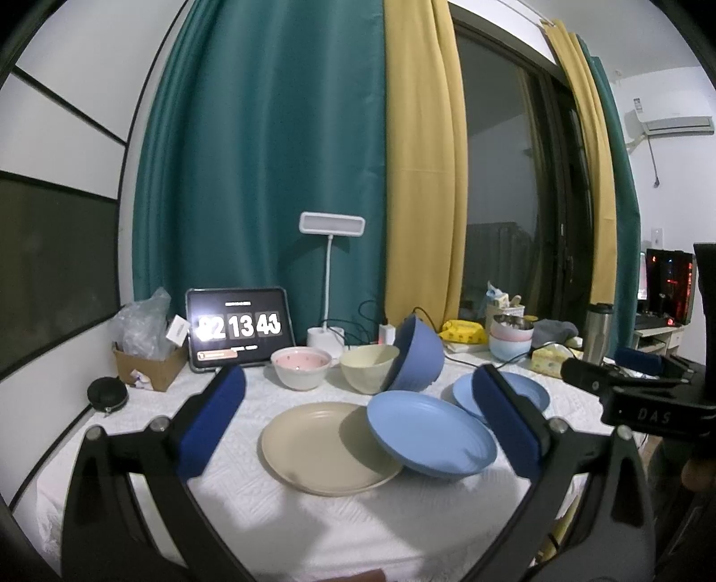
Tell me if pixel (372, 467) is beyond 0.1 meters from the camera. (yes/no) Yes
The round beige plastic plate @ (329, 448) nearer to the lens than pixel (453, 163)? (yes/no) Yes
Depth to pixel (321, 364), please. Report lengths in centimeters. Around 55.7 centimeters
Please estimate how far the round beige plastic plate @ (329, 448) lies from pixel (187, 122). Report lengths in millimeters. Around 772 millimeters
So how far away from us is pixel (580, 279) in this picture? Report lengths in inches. Around 40.1 inches
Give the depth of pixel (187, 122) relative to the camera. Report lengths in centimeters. Around 50.7 centimeters
